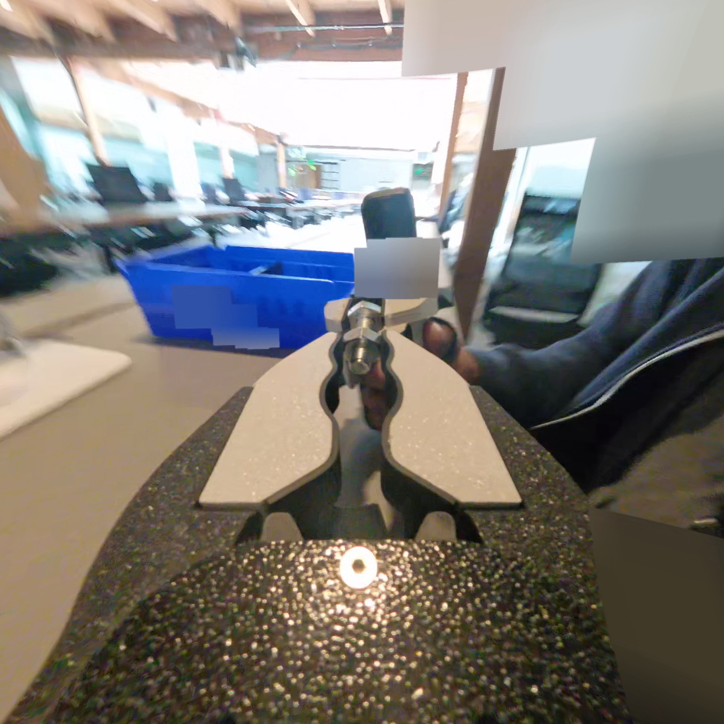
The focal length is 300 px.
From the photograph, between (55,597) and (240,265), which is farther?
(240,265)

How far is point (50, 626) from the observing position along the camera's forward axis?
0.486 feet

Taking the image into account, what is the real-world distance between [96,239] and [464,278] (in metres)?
2.141

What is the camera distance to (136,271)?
386mm

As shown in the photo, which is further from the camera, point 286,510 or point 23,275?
point 23,275

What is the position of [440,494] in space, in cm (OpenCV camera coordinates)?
(1.6, 2.8, 6.4)

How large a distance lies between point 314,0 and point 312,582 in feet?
23.037

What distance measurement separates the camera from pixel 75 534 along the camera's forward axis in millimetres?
187

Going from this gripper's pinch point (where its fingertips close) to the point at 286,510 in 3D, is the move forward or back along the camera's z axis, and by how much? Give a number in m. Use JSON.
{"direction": "back", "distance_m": 0.078}

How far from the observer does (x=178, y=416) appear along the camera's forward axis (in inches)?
11.43

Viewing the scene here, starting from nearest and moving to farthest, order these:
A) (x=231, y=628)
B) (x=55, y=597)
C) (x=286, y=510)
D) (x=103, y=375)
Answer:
1. (x=231, y=628)
2. (x=286, y=510)
3. (x=55, y=597)
4. (x=103, y=375)

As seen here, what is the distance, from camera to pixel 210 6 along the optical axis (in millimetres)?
4256

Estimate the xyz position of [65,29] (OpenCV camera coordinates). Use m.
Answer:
(-4.472, -5.012, 4.586)

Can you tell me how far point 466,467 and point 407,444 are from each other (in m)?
0.014

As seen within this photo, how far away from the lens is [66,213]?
1.747 meters

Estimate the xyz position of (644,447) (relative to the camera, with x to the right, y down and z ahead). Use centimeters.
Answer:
(21.4, 6.5, 23.0)

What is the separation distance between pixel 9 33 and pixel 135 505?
8.046m

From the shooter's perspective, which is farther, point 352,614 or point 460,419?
point 460,419

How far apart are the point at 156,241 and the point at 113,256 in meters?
0.361

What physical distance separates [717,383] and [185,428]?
39.8 centimetres

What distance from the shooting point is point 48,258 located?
3.498 metres

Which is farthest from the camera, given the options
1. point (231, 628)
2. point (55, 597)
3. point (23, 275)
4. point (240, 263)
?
point (23, 275)

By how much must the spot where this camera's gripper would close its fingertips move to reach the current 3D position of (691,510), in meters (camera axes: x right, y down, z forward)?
(0.208, 0.105, 0.048)

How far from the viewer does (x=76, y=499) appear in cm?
20.8

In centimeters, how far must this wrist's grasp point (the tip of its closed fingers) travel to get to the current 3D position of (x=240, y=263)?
51.7

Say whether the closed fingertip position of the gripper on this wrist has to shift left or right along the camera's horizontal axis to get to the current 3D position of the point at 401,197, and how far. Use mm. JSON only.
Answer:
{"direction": "right", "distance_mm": 32}

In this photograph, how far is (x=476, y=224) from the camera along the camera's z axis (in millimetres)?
1643
